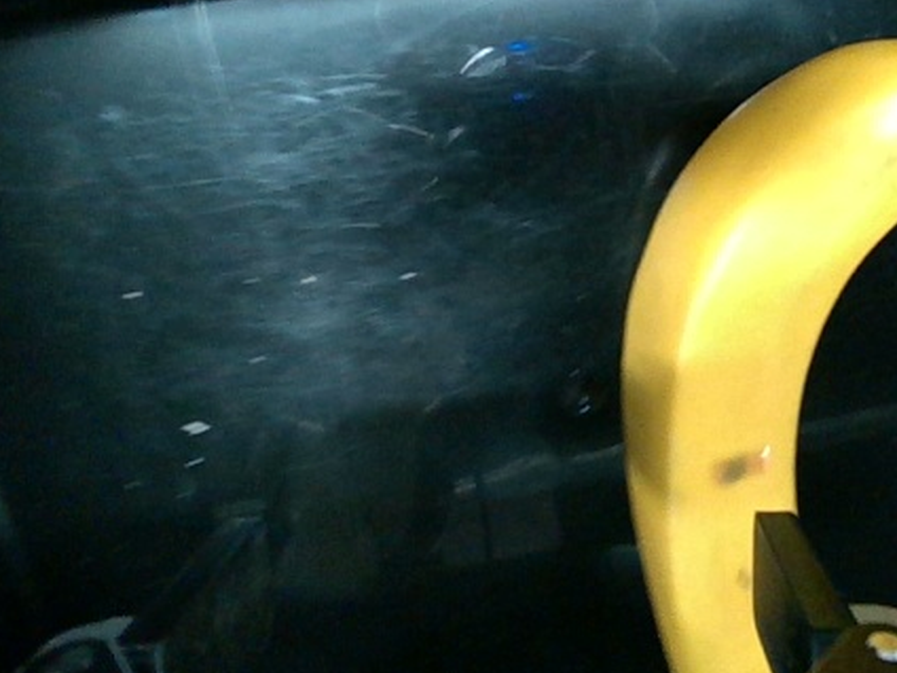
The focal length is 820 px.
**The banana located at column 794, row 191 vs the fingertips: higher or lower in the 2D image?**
higher

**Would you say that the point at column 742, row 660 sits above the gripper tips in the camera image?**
no

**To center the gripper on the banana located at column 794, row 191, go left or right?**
right

